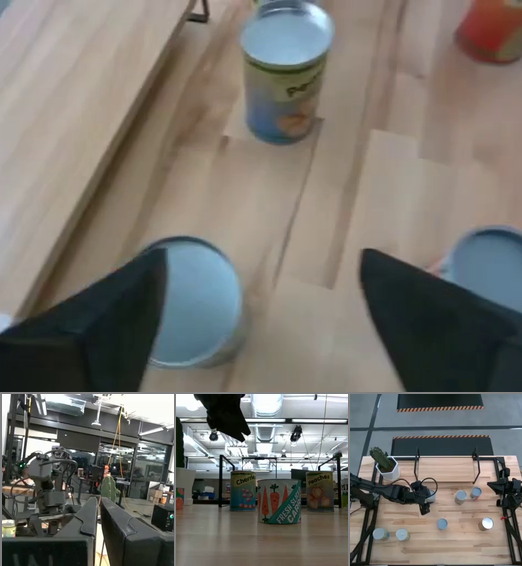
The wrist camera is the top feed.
[request] How much do the fingers need to go left or right to get in line with the carrot can @ x=499, y=270 (metres)?
[reply] 0.160 meters to the right
[request] How far forward of the tool tip is the carrot can @ x=499, y=270, along the tool axis (metres)?
[reply] 0.100 meters
[request] What vertical jog, in the gripper's frame, puts the fingertips in line with the carrot can @ x=499, y=270 (metres)?
[reply] 0.062 meters down
